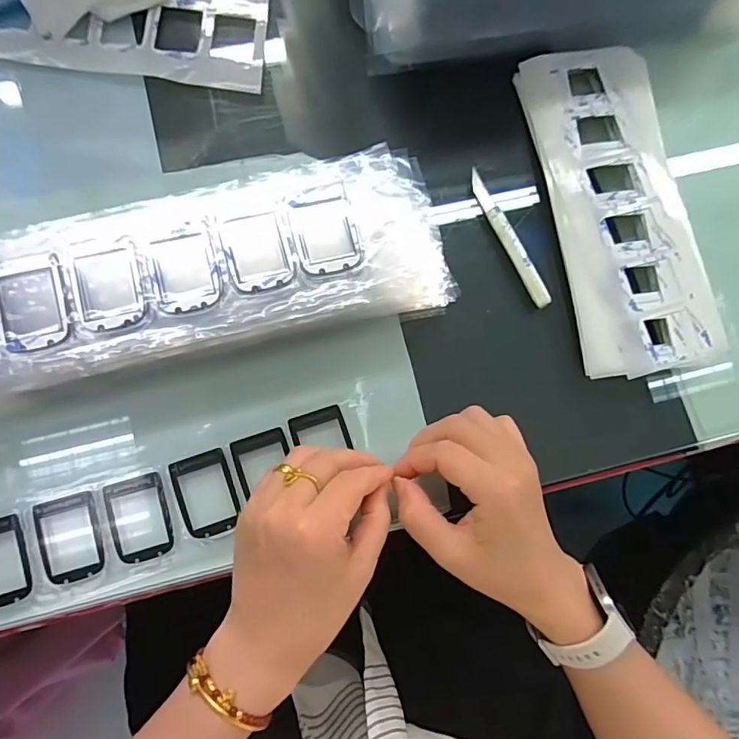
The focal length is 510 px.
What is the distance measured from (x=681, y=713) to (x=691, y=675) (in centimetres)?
58.6

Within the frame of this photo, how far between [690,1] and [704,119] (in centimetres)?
10.3

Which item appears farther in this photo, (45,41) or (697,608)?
(697,608)

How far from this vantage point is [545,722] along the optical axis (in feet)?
1.40

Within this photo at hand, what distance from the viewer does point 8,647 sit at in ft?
1.63

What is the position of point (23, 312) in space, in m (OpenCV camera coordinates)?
(-0.185, -0.029, 0.271)

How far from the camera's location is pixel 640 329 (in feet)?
1.15

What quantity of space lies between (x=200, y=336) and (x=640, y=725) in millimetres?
353

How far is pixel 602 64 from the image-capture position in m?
0.39

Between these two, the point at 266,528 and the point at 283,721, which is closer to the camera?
the point at 266,528

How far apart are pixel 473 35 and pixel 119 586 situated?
440 mm

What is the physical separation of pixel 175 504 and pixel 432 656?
10.61 inches

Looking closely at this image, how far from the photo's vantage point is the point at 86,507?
1.006 ft

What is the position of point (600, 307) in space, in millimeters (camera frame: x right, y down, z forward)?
(156, -40, 354)

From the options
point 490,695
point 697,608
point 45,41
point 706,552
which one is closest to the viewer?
point 45,41

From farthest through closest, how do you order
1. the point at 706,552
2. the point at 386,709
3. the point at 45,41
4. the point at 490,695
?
the point at 706,552
the point at 490,695
the point at 45,41
the point at 386,709

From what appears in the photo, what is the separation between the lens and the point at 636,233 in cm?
38.4

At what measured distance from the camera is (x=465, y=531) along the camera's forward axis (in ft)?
0.92

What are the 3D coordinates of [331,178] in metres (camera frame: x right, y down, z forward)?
(-0.022, -0.110, 0.307)

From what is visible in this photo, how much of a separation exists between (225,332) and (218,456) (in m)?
0.09

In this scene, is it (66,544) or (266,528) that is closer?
(266,528)

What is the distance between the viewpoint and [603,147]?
0.38m

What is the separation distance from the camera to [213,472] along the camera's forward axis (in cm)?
31.9
